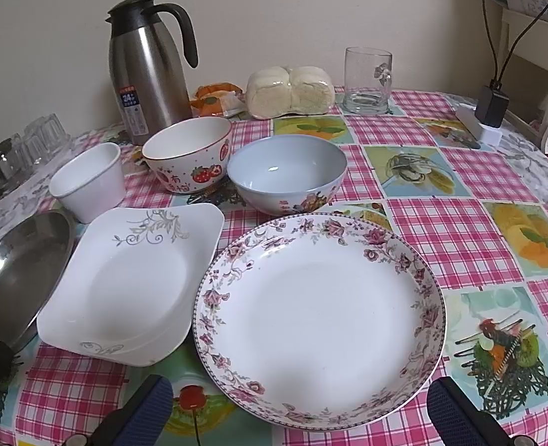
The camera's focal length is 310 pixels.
The z-distance from the camera to the surface at 91,216 is 13.8 in.
By my estimate, the surface at 286,341 is 8.1 in from the camera.
The camera sees the surface at 104,86 at a depth of 24.1 in.
The additional distance from the camera to the surface at 401,168, beyond the surface at 423,296, is 6.3 in.
The camera sees the surface at 104,74 at a depth of 23.4 in.
The camera sees the surface at 95,440 at a depth of 2.2 in.
The distance of the surface at 95,440 from the surface at 286,341 is about 6.4 in.
